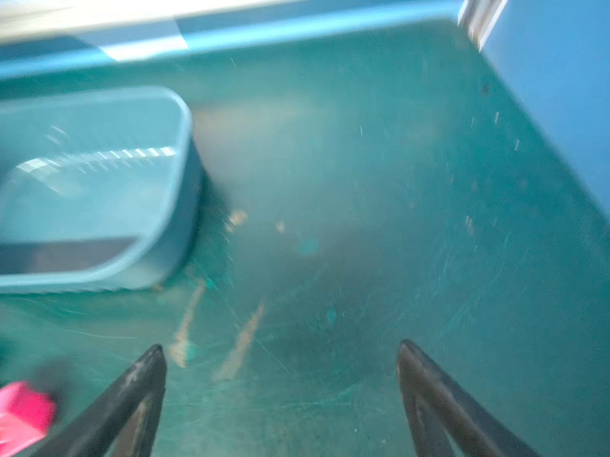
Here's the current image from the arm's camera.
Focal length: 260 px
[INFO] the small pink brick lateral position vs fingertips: left by 16 centimetres
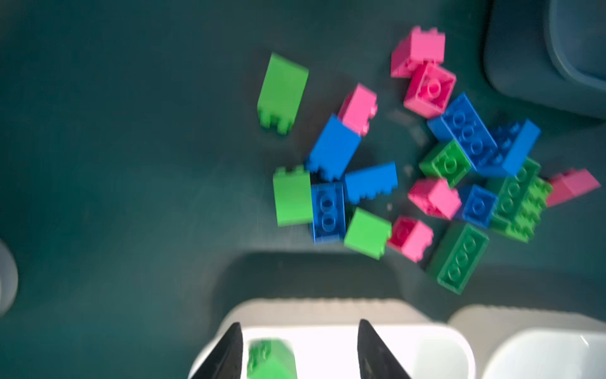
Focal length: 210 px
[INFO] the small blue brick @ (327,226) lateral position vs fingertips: right by 3 centimetres
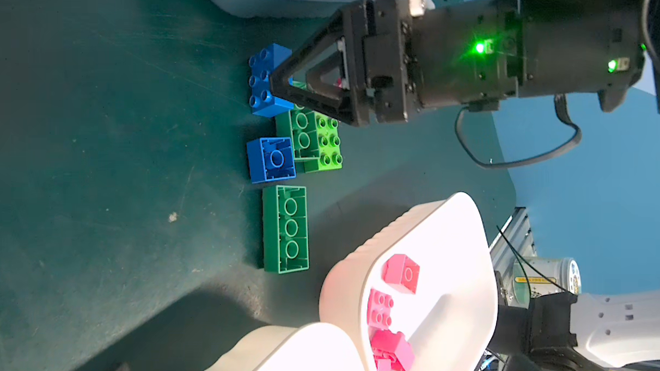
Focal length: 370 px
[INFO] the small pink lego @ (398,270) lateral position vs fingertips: right by 9 centimetres
